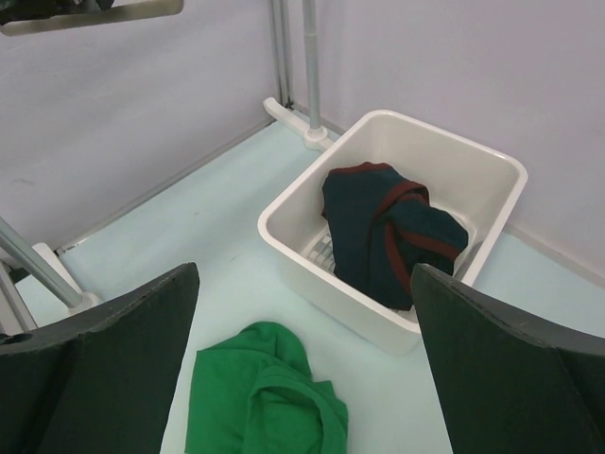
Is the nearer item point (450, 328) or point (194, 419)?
point (450, 328)

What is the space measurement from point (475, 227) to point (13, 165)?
2.677 feet

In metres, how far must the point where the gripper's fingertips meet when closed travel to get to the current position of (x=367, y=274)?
0.405

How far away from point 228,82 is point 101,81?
27.7cm

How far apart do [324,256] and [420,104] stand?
0.343m

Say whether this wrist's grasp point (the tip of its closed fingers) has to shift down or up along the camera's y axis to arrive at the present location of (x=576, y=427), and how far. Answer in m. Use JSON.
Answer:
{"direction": "down", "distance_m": 0.017}

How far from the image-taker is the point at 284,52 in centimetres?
88.7

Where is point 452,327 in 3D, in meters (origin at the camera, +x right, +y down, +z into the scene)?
(0.043, 0.029, 0.108)

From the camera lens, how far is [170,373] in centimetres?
12.0

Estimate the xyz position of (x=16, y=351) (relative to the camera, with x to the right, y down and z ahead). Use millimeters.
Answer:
(-50, 21, 63)

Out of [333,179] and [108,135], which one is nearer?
[333,179]

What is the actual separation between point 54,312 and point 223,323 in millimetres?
296

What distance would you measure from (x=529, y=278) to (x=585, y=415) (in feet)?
2.189

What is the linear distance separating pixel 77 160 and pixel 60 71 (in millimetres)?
163

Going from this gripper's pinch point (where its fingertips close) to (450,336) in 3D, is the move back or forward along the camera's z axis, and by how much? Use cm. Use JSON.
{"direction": "back", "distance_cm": 4.0}

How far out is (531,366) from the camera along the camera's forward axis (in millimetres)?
70

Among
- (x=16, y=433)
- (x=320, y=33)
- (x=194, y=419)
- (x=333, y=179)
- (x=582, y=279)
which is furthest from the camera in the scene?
(x=320, y=33)

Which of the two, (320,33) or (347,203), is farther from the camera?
(320,33)

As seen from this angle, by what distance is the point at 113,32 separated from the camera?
0.622 metres

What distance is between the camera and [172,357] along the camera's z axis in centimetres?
12.2

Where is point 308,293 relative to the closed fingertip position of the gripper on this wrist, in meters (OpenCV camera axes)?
(0.004, 0.083, 0.426)

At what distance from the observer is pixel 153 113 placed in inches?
29.62

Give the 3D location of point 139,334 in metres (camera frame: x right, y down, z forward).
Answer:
(-0.045, 0.028, 0.098)

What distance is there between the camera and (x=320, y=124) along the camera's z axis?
2.726 ft

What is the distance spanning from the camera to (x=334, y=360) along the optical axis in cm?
55.5

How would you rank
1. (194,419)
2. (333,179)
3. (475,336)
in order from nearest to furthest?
(475,336) → (194,419) → (333,179)

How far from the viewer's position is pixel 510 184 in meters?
0.569
